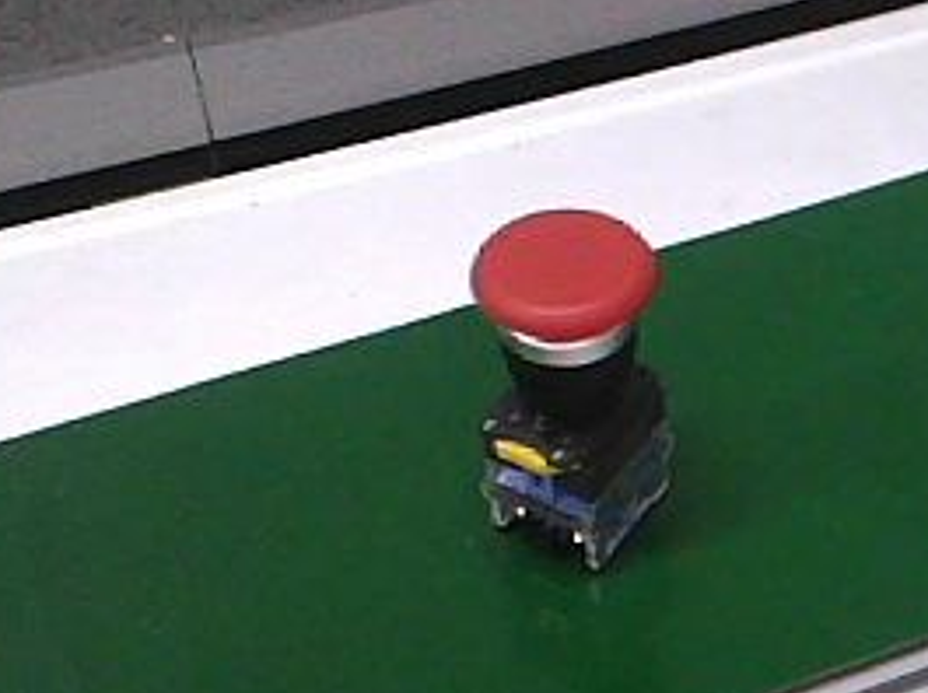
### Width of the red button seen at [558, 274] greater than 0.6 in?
yep

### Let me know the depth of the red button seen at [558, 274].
13.1 in

